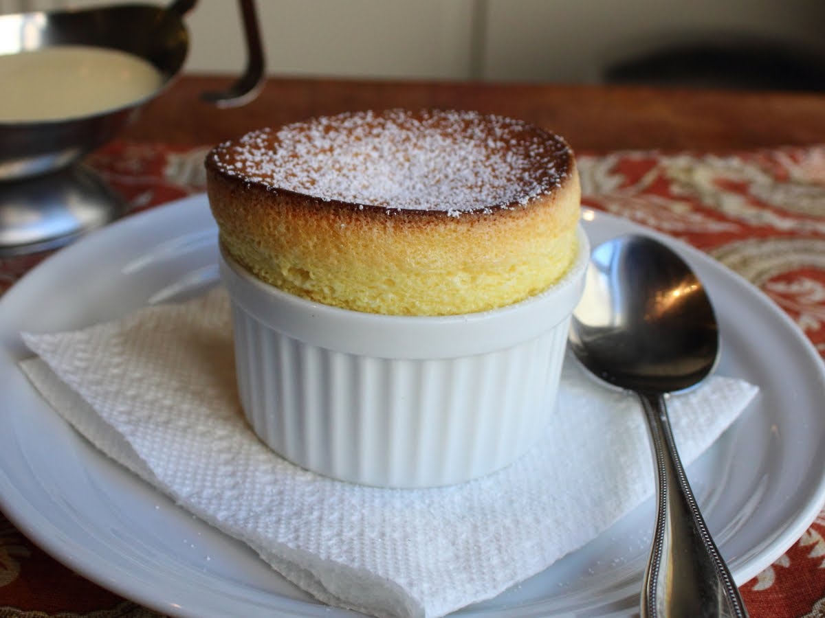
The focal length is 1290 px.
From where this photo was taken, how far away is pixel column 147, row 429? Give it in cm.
Approx. 33.0cm
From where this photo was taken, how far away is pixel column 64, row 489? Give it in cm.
Approx. 31.0cm
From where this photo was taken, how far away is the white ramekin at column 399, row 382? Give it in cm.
Approx. 31.5cm
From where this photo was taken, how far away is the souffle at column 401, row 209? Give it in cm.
Approx. 30.1cm
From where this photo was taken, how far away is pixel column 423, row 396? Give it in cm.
Approx. 31.7cm
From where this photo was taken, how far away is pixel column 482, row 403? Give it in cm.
Approx. 32.3cm
